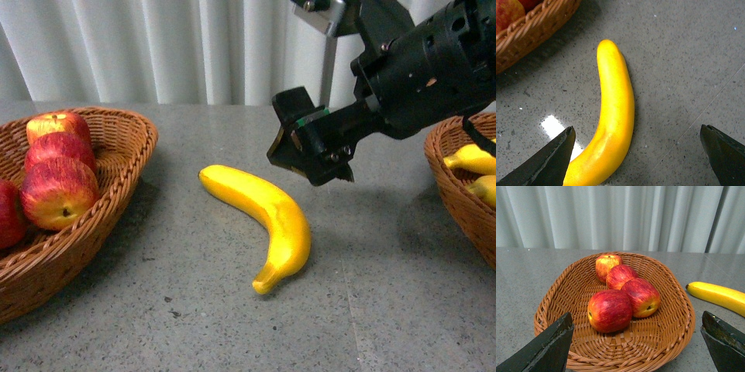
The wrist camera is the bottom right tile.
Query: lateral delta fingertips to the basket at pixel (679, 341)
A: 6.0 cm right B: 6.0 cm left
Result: A
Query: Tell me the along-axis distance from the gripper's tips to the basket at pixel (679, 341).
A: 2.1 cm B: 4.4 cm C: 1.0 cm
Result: B
